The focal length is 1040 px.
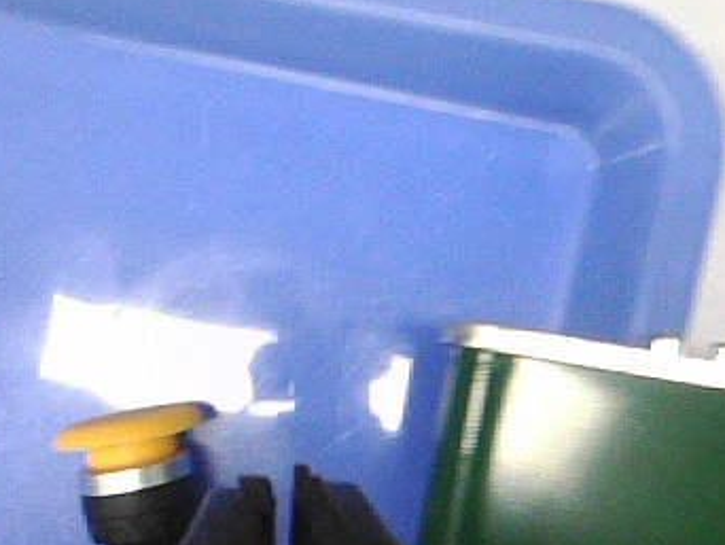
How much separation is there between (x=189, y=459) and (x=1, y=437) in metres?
0.058

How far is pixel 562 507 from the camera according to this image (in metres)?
0.212

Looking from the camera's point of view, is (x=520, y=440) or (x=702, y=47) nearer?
(x=520, y=440)

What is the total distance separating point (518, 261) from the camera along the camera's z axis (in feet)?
0.898

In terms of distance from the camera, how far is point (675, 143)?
25.5cm

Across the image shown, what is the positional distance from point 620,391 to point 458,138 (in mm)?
91

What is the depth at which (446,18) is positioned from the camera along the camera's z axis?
0.251 meters

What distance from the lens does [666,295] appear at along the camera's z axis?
248 millimetres

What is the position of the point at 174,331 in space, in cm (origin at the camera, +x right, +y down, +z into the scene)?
(-5.0, 1.6, 27.3)

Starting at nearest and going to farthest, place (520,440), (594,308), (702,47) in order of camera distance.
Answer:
(520,440) < (594,308) < (702,47)

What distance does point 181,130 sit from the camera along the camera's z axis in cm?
27.5

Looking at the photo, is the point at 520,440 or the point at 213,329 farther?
the point at 213,329

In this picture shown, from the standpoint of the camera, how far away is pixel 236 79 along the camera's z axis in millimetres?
275

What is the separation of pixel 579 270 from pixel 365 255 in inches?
2.15

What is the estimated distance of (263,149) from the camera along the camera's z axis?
0.275 meters

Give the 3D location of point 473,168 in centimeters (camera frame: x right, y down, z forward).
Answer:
(2.9, -2.7, 27.6)

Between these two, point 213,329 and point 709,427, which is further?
point 213,329

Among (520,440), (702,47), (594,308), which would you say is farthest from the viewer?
(702,47)

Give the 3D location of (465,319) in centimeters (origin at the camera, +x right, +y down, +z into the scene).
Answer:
(2.7, 1.2, 27.3)

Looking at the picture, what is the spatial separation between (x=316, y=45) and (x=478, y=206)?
0.059 meters

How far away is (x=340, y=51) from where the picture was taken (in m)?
0.263

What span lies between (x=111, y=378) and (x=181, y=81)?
0.265 feet

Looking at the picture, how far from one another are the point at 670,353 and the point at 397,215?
0.085 m
